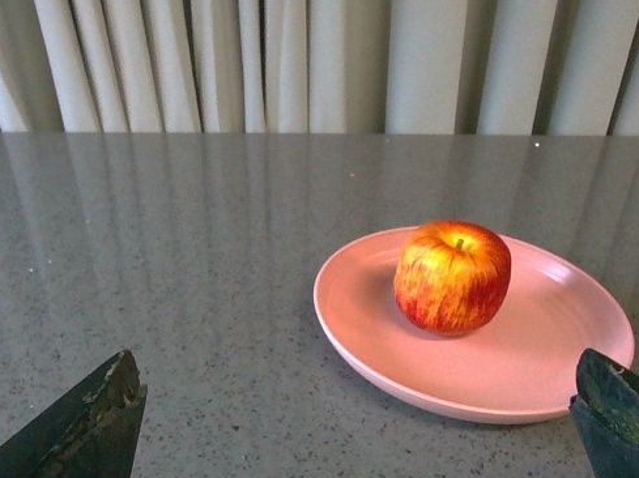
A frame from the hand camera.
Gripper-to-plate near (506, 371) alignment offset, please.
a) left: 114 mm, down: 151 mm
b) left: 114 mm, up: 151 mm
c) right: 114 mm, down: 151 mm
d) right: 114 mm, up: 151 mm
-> c
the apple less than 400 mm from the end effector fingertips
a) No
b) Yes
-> b
